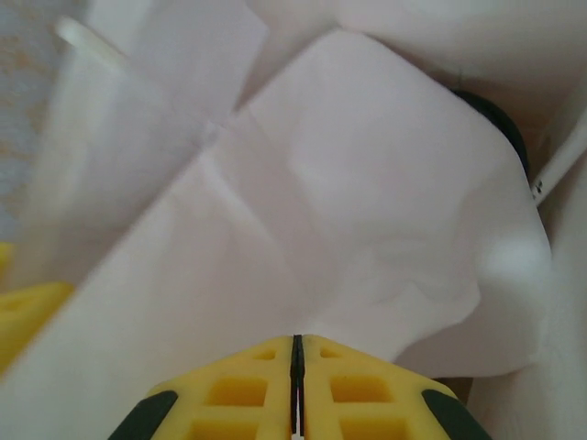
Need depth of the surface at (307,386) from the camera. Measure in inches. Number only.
2.5
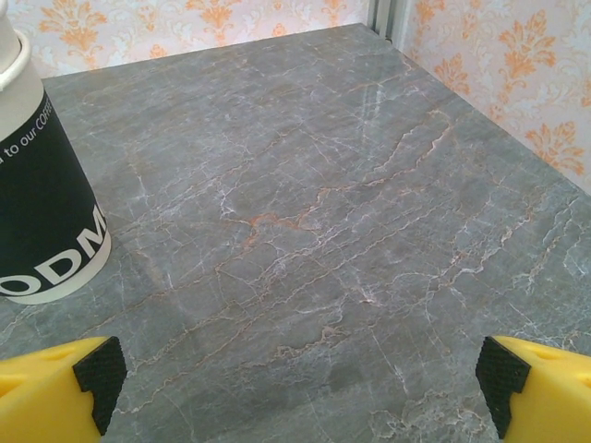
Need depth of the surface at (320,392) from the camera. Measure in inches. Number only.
6.1
